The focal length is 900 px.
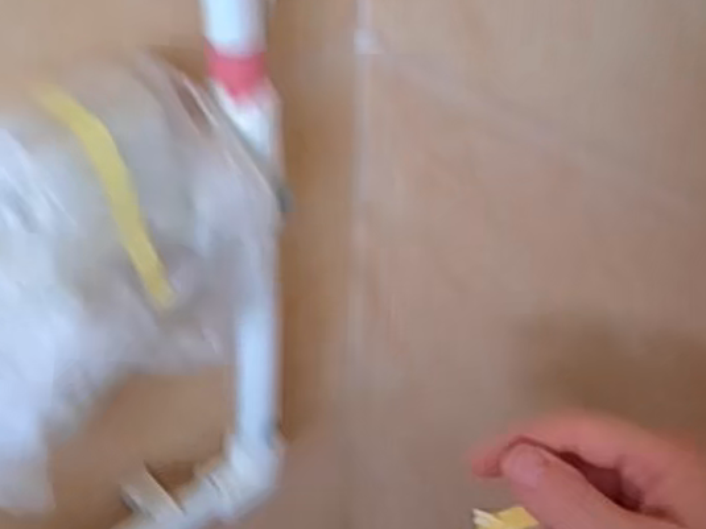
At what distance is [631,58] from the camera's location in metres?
0.32

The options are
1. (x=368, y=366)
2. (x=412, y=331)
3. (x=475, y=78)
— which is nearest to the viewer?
(x=475, y=78)

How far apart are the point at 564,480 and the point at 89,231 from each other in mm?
172

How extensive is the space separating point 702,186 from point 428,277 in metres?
0.17

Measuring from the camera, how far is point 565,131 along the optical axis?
35.5 cm

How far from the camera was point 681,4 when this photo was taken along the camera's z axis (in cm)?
30.0

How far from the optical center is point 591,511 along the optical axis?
0.948 feet

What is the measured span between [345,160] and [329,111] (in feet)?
0.09

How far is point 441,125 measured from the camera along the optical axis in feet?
1.35

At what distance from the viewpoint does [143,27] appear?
1.044 ft

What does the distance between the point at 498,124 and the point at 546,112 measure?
0.091 ft

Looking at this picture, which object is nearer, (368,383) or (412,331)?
(412,331)

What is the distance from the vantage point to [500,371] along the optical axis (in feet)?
1.49

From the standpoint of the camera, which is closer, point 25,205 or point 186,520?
point 25,205

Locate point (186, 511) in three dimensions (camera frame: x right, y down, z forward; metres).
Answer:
(-0.084, 0.125, 0.450)

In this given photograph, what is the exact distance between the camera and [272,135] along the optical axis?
0.34m

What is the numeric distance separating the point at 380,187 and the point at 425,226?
0.03 meters

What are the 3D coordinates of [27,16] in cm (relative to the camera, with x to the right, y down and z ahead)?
(-10.7, -8.1, 29.2)

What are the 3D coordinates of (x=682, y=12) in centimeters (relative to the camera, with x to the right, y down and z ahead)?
(10.7, -8.2, 30.1)

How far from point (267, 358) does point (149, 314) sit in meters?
0.12

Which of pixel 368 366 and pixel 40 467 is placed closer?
pixel 40 467

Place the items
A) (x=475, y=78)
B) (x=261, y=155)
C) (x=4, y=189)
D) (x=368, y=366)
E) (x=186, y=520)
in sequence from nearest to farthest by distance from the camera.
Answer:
(x=4, y=189)
(x=261, y=155)
(x=475, y=78)
(x=186, y=520)
(x=368, y=366)

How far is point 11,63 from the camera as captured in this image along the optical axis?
0.29 meters
